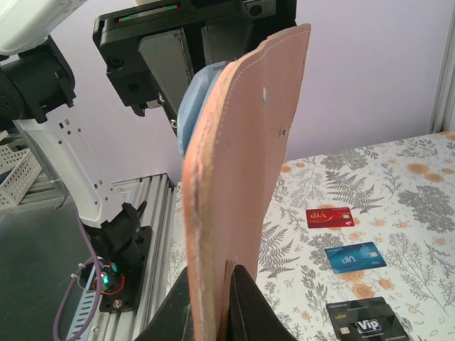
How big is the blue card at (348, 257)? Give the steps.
Real span ≈ 8.5 cm
Opposite edges: (329, 261), (379, 253)
Span in pixels = √((379 − 329)² + (261 − 253)²) = 51 px
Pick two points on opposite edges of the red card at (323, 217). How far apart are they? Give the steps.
Real span ≈ 8.3 cm
Opposite edges: (307, 218), (351, 216)
Span in pixels = √((351 − 307)² + (218 − 216)²) = 44 px
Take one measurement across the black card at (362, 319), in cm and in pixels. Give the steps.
Real span ≈ 8.8 cm
Opposite edges: (331, 319), (397, 319)
Span in pixels = 397 − 331 = 66 px
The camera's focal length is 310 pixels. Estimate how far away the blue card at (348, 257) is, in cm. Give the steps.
Distance = focal length × real span ÷ span in pixels = 310 × 8.5 ÷ 51 = 51.7 cm
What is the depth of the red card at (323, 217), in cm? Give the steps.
Distance = focal length × real span ÷ span in pixels = 310 × 8.3 ÷ 44 = 58.5 cm
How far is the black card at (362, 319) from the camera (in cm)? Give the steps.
Distance = focal length × real span ÷ span in pixels = 310 × 8.8 ÷ 66 = 41.3 cm
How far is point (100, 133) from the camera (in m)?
0.788
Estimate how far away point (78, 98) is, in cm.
73.4
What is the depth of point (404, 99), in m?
0.746
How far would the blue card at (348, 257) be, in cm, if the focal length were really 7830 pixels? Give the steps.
Distance = focal length × real span ÷ span in pixels = 7830 × 8.5 ÷ 51 = 1305.0 cm
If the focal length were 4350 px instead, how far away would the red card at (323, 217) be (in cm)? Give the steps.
Distance = focal length × real span ÷ span in pixels = 4350 × 8.3 ÷ 44 = 820.6 cm
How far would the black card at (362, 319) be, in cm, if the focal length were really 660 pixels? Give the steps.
Distance = focal length × real span ÷ span in pixels = 660 × 8.8 ÷ 66 = 88.0 cm
